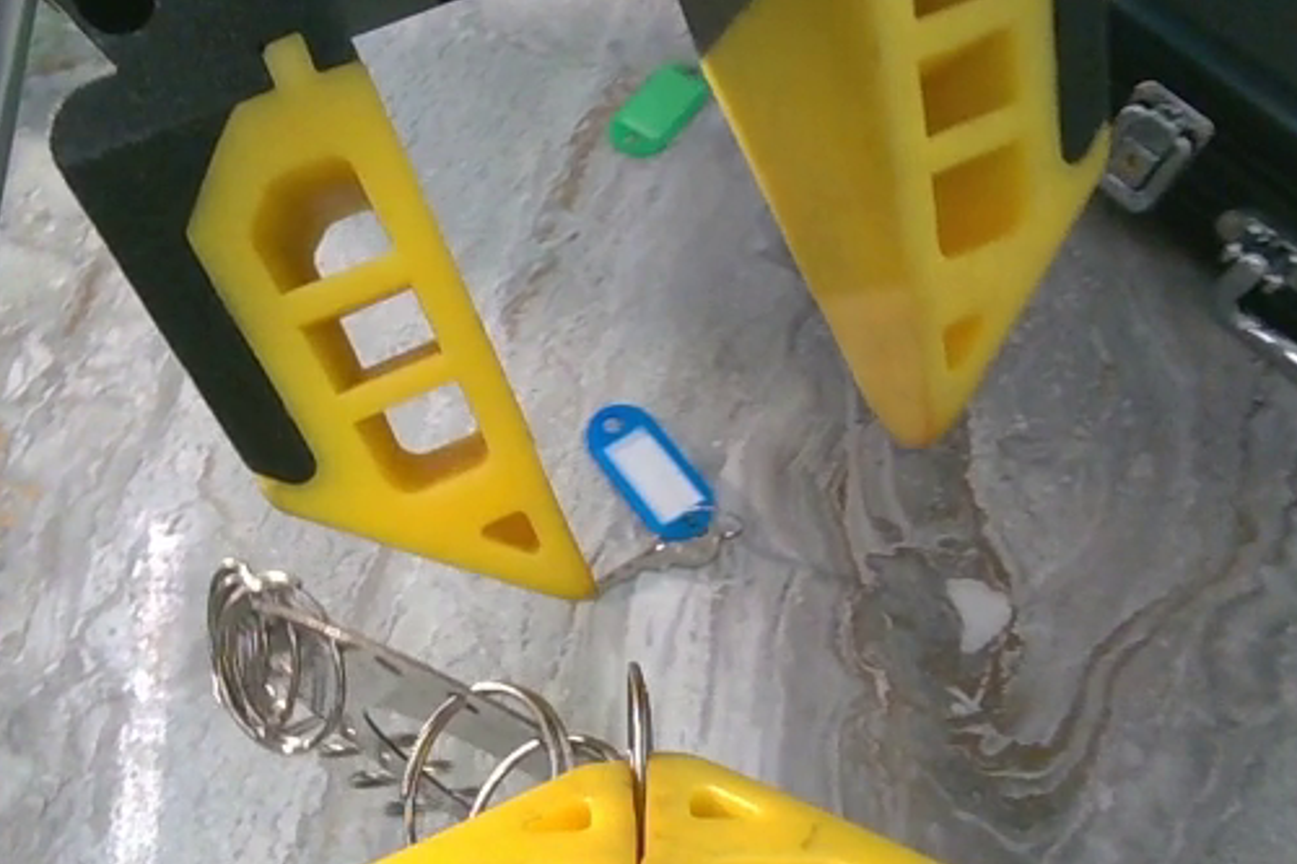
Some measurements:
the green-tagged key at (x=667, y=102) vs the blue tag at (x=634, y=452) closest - the blue tag
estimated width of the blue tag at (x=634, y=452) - 2.1 cm
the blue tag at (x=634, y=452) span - 4.9 cm
